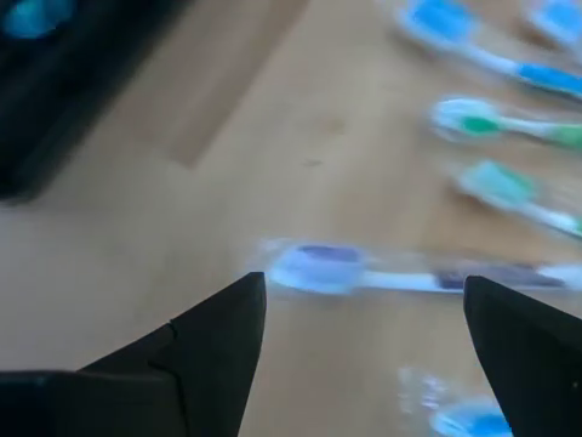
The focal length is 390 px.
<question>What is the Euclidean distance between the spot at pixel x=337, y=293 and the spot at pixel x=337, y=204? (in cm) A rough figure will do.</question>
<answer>The distance is about 4cm.</answer>
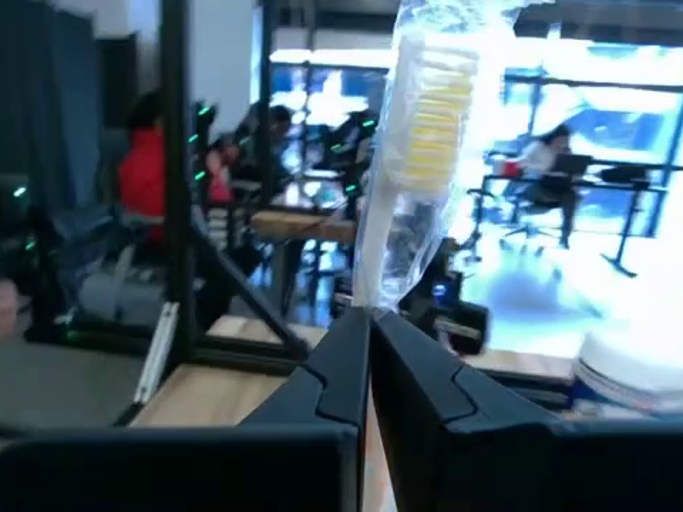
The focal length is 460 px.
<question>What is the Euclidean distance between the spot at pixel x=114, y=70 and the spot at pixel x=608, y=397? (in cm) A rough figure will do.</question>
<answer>The distance is about 367cm.</answer>
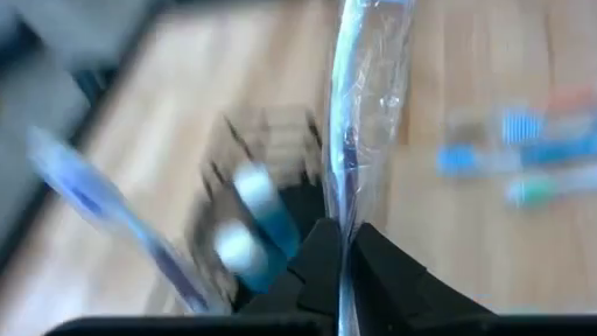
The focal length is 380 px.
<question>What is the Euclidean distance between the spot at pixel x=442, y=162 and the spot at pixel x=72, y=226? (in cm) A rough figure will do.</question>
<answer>The distance is about 41cm.</answer>
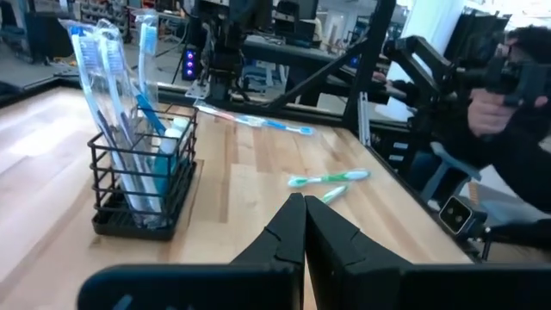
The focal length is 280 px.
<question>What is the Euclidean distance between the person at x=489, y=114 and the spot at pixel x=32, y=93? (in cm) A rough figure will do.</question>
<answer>The distance is about 85cm.</answer>
